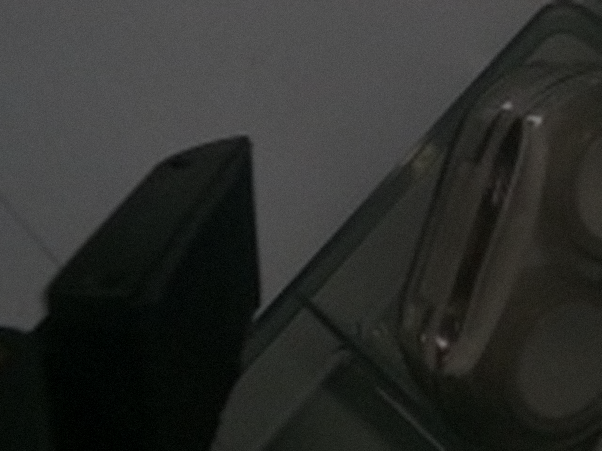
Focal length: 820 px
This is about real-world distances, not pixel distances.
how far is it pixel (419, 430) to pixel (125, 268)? 9.3 cm.
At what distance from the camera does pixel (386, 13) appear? 18.2 cm.
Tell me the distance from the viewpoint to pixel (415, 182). 16.7 cm.
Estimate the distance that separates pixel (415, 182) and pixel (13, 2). 11.2 cm.
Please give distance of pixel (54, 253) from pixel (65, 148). 2.4 cm.
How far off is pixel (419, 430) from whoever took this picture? 15.2 cm.
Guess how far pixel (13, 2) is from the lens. 21.0 cm.
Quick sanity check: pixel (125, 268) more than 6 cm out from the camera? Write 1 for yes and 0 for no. 1
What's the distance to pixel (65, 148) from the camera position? 19.3 cm.
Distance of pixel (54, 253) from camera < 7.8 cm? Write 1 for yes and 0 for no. 0
